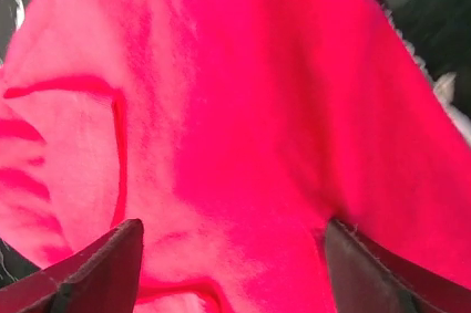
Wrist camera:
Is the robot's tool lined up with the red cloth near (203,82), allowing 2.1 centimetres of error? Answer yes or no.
no
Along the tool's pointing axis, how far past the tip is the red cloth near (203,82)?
1.3 inches
